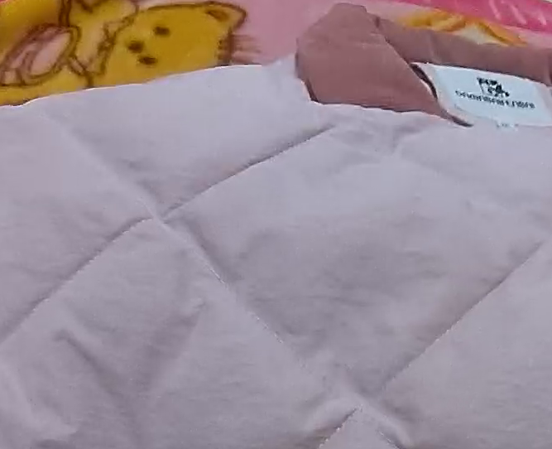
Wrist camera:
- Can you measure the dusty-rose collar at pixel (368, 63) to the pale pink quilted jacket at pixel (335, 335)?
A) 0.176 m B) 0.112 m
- A) 0.176 m
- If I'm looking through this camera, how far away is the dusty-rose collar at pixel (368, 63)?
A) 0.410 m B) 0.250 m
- B) 0.250 m
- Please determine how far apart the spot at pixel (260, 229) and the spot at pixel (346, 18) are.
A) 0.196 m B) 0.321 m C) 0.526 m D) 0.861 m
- A) 0.196 m
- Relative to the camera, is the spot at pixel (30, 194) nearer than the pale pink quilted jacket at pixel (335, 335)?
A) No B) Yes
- A) No
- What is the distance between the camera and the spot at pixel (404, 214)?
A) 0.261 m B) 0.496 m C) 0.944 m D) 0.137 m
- D) 0.137 m
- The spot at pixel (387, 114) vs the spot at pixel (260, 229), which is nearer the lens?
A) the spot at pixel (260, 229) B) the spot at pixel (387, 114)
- A) the spot at pixel (260, 229)
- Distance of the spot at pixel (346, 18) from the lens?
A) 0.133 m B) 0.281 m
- B) 0.281 m
